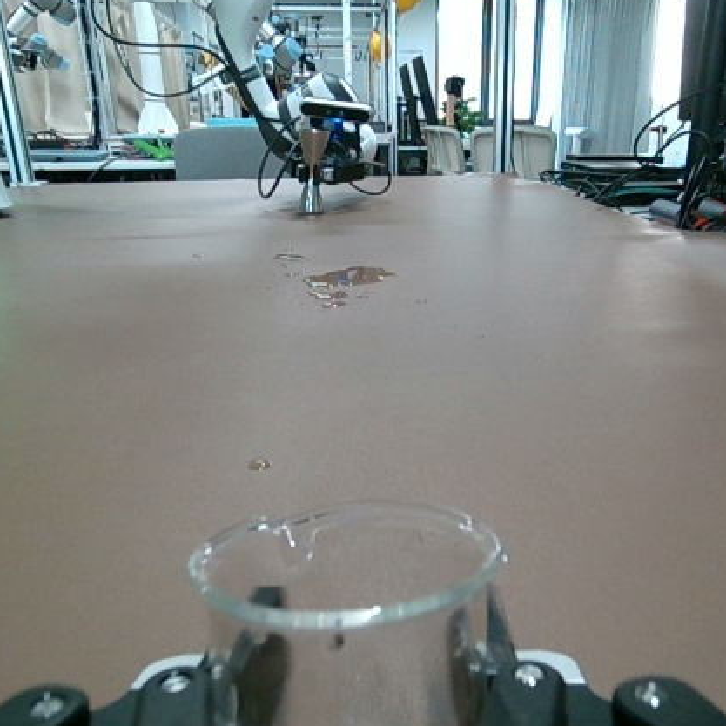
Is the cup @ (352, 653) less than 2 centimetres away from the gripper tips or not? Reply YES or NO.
NO
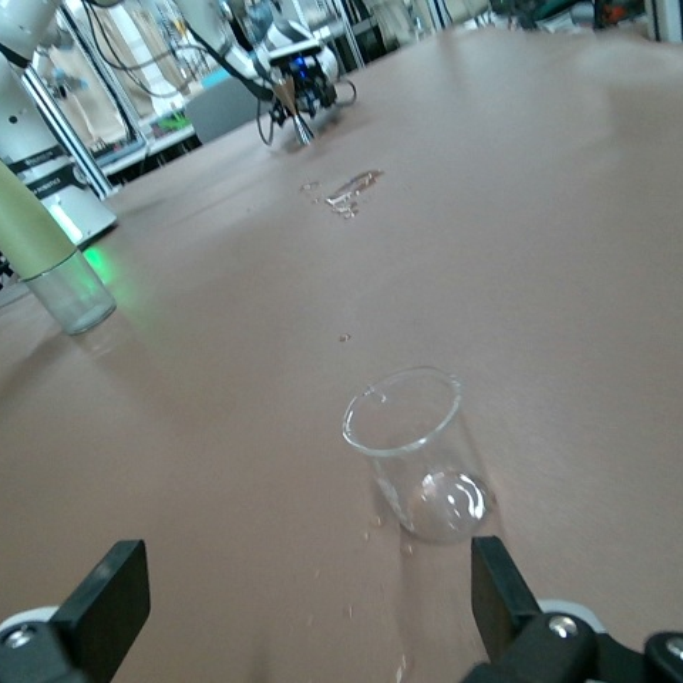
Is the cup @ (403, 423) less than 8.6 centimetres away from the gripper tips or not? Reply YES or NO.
NO
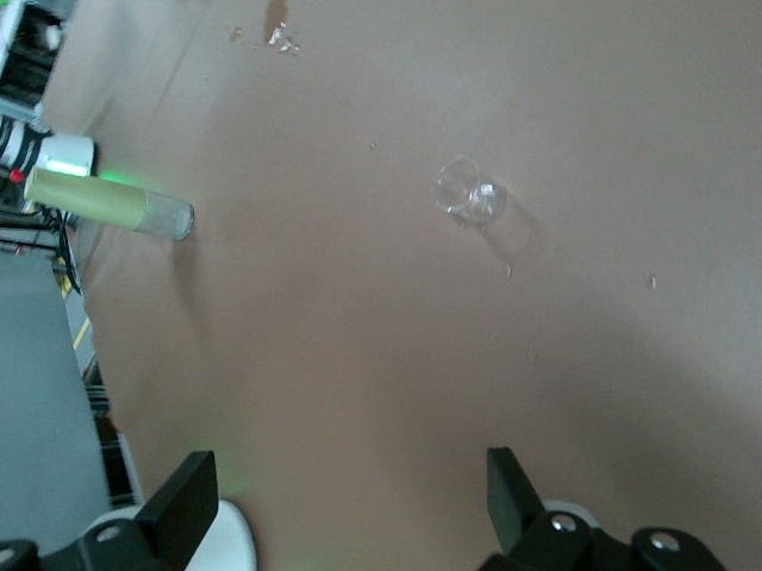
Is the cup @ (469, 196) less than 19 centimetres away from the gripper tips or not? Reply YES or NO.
NO
